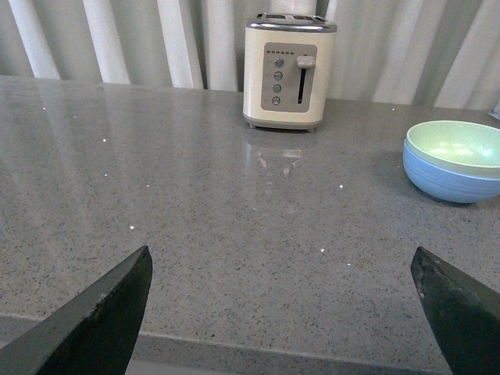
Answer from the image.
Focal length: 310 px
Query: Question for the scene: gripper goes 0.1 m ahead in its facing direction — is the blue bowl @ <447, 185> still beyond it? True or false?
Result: true
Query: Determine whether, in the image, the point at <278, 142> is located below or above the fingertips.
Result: above
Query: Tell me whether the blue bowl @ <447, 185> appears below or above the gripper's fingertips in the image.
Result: above
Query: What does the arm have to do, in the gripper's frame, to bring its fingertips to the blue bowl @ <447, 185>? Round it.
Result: 22 cm to the right, then 11 cm down, then 24 cm forward
